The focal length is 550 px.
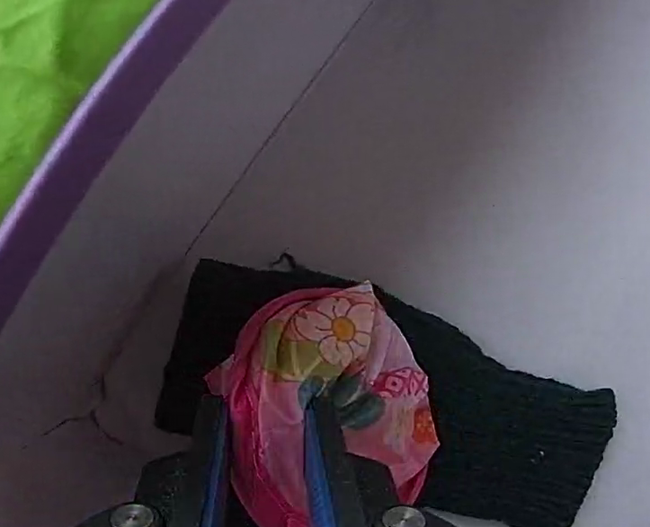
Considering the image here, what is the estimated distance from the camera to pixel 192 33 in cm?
7.5

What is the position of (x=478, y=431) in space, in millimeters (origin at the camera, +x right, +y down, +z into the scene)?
(51, 55, 172)

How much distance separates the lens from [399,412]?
13.5cm

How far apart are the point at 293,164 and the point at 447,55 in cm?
7.1

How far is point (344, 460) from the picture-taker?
101 mm

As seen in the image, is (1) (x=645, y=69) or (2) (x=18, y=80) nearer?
(2) (x=18, y=80)

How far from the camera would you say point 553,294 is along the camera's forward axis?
0.612 feet

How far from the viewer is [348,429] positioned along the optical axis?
12.7cm

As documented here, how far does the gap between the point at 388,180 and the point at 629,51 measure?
0.127 m

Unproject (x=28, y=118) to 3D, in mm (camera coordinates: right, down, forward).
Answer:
(-43, -22, 72)

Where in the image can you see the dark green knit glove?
(514, 437)

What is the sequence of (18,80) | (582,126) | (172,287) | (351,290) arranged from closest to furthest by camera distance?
(18,80) → (351,290) → (172,287) → (582,126)

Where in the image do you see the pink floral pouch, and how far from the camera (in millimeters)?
[334,391], 126 millimeters

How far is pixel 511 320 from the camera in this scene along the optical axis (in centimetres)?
18.4

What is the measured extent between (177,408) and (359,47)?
13.7 cm

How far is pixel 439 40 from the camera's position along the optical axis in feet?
0.620

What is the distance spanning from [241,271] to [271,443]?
6.3 cm

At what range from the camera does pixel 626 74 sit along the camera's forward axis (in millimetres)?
197
